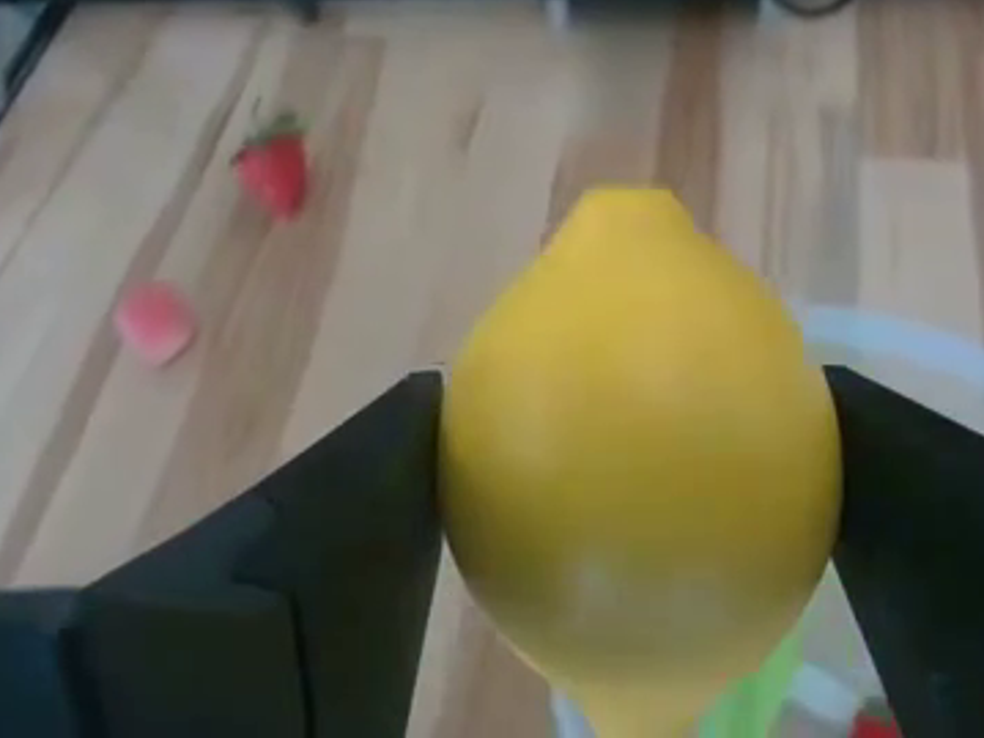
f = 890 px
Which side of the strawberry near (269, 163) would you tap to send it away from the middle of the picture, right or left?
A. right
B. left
A.
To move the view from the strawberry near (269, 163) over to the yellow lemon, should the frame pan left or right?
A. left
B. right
B.
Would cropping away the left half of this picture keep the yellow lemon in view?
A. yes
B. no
A.
